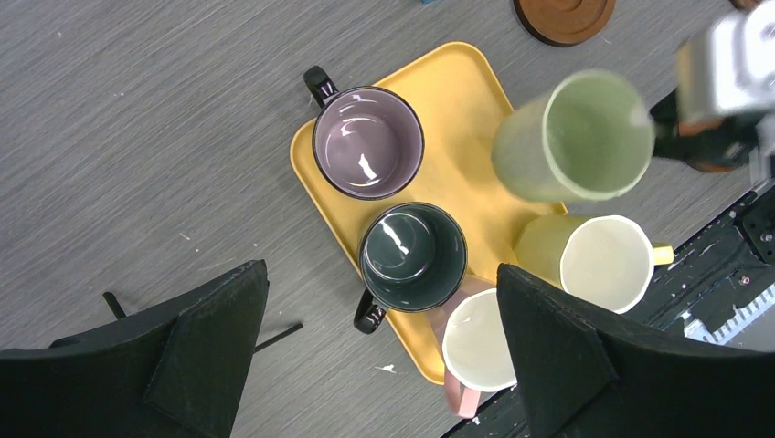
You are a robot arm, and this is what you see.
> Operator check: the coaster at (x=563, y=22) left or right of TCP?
Looks like right.
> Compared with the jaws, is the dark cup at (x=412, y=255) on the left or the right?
Right, no doubt.
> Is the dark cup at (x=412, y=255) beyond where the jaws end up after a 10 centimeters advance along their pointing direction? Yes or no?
Yes.
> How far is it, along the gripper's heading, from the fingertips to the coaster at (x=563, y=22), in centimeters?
Approximately 33.9 centimeters.
